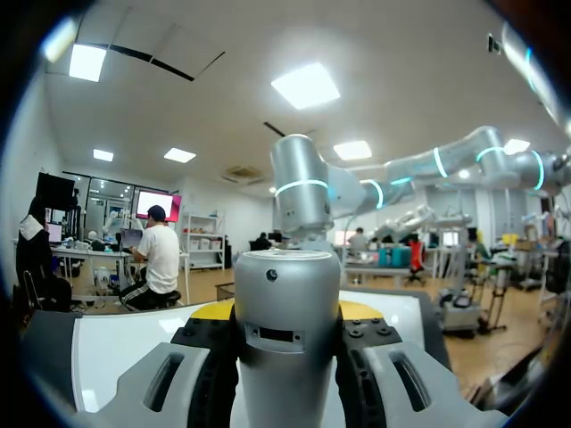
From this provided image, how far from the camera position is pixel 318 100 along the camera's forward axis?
1.91 meters

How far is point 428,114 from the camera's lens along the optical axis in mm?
1780

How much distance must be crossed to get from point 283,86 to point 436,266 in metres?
4.93

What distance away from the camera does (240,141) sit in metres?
3.05

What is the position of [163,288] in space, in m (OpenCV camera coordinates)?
(-1.079, 0.580, 1.278)

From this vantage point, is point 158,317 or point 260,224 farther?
point 260,224

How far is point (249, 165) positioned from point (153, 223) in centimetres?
298.9

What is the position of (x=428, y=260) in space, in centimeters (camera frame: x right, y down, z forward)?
(352.0, 102.1, 379.3)

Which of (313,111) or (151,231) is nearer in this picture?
(151,231)

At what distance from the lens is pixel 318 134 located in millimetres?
2818

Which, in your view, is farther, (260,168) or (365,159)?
(260,168)

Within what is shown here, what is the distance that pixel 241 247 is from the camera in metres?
5.76

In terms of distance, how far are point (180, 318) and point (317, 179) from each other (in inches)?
18.04

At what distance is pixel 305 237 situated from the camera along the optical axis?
307mm

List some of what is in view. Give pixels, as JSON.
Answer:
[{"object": "probe", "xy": [285, 358]}]

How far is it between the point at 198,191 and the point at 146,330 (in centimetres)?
517.1

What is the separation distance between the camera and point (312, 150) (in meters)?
0.34

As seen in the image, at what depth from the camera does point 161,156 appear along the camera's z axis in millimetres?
3312
